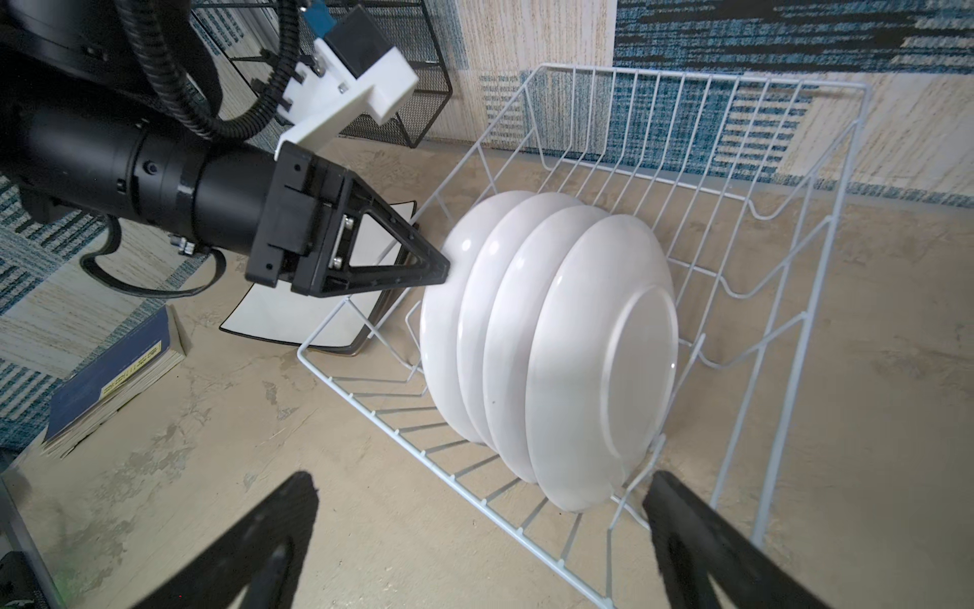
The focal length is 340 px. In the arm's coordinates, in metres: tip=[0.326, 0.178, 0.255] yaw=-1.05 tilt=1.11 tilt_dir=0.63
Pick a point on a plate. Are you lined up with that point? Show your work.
Plate: pixel (535, 263)
Going straight down, the gripper lands at: (544, 544)
Offset right in the image ≈ 0.023 m, ignoring height (the point only appears left of the landing spot because of the viewpoint)
Offset up in the image ≈ 0.121 m
Image right, in the arm's axes = (cos(yaw), sin(yaw)) = (cos(-1.05), sin(-1.05)) = (0.498, -0.867)
Image up, in the arm's axes = (-sin(yaw), cos(yaw)) = (0.867, 0.498)
Move = offset right × image right + offset up × image up = 0.023 × (0.498, -0.867) + 0.121 × (0.867, 0.498) = (0.116, 0.040) m
New position = tip + move = (0.326, 0.178) + (0.116, 0.040) = (0.442, 0.218) m
Distance to move = √(0.116² + 0.040²) = 0.123 m
Lined up (within 0.02 m)? 0.123 ≥ 0.02, so no
